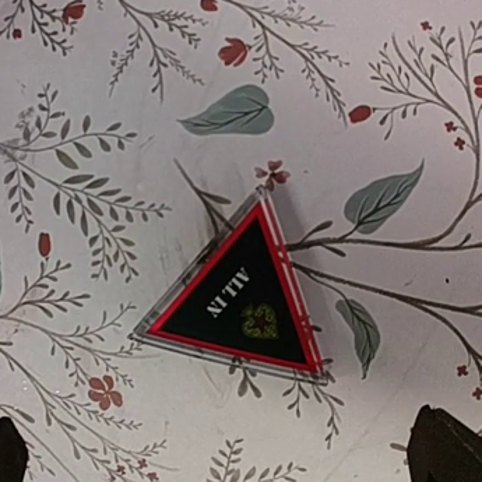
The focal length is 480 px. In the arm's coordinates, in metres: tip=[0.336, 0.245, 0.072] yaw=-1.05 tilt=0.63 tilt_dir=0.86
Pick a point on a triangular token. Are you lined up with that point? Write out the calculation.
Triangular token: pixel (235, 305)
Spot straight below the gripper: (258, 383)
Offset right in the image ≈ -0.007 m
Offset up in the image ≈ 0.028 m
Image right, in the arm's axes = (cos(yaw), sin(yaw)) = (cos(-1.05), sin(-1.05)) = (0.498, -0.867)
Image up, in the arm's axes = (-sin(yaw), cos(yaw)) = (0.867, 0.498)
Move = offset right * image right + offset up * image up = -0.007 * (0.498, -0.867) + 0.028 * (0.867, 0.498) = (0.021, 0.020) m
Goal = tip + move = (0.336, 0.245) + (0.021, 0.020) = (0.357, 0.265) m
Length of the move = sqrt(0.021^2 + 0.020^2) = 0.029 m
Lined up (within 0.02 m)? 0.029 >= 0.02, so no
